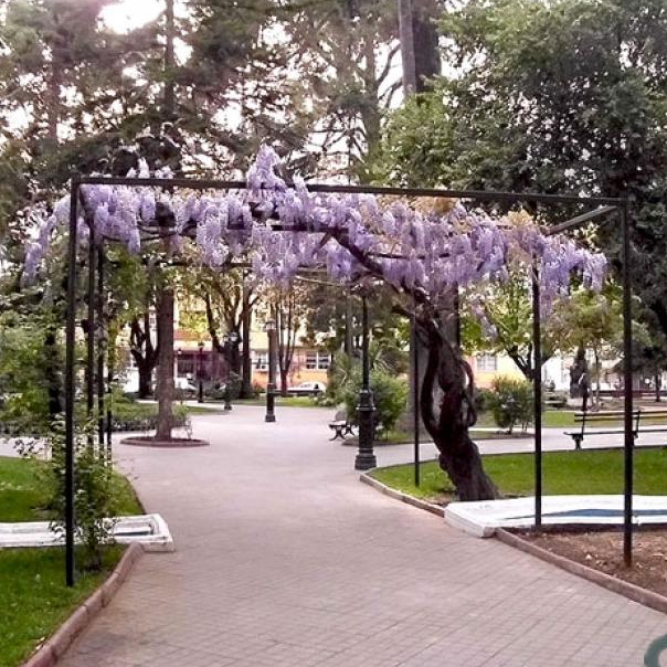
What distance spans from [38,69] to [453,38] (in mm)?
9615

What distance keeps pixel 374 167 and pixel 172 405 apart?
26.7ft

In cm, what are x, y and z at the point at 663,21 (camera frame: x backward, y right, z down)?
(-1520, 513, -486)

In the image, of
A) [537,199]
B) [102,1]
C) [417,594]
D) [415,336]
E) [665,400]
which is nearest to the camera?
[417,594]

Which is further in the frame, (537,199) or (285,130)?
(285,130)

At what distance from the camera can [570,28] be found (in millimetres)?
14949

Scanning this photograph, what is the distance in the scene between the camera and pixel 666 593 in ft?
24.9

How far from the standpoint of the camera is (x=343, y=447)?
863 inches

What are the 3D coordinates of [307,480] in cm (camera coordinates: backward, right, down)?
(-1556, -41, 236)

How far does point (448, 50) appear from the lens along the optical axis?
60.6 ft

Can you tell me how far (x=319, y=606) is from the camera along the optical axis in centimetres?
740

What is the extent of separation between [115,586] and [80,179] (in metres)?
3.27

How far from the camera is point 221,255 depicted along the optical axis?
9.98m

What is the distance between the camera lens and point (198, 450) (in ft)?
71.2

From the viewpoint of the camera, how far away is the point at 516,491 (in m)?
13.4

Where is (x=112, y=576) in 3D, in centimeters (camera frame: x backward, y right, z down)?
(-789, -180, 198)

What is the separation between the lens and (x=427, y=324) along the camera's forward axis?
11.4m

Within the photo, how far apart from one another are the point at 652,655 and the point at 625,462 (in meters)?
2.72

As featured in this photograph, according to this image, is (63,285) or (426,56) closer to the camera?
(63,285)

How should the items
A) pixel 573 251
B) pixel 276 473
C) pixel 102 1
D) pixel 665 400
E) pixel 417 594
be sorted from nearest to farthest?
1. pixel 417 594
2. pixel 573 251
3. pixel 276 473
4. pixel 102 1
5. pixel 665 400

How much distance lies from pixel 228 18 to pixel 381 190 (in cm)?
1459

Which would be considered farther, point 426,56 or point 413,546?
point 426,56

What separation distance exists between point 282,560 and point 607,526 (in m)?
3.55
